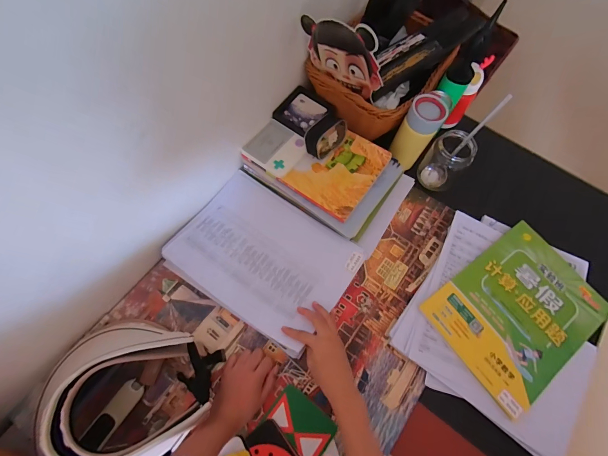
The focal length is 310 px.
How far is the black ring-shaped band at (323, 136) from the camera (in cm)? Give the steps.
Endpoints: (307, 152), (344, 120)
True span: about 9.0 cm
Apparent span = sqrt((344 - 307)^2 + (152 - 120)^2) = 49 px
Distance = focal length * true span / apparent span = 310 * 9.0 / 49 = 56.9 cm
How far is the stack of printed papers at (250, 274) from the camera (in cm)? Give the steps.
Endpoints: (199, 212), (334, 307)
True span: about 29.3 cm
Apparent span = sqrt((334 - 199)^2 + (307 - 212)^2) = 165 px
Distance = focal length * true span / apparent span = 310 * 29.3 / 165 = 55.0 cm
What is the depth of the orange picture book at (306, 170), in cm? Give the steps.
Endpoints: (266, 124), (368, 190)
True span: about 23.4 cm
Apparent span = sqrt((368 - 266)^2 + (190 - 124)^2) = 121 px
Distance = focal length * true span / apparent span = 310 * 23.4 / 121 = 60.0 cm
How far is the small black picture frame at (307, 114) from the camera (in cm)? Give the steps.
Endpoints: (294, 89), (335, 115)
True span: about 9.8 cm
Apparent span = sqrt((335 - 294)^2 + (115 - 89)^2) = 49 px
Distance = focal length * true span / apparent span = 310 * 9.8 / 49 = 62.0 cm
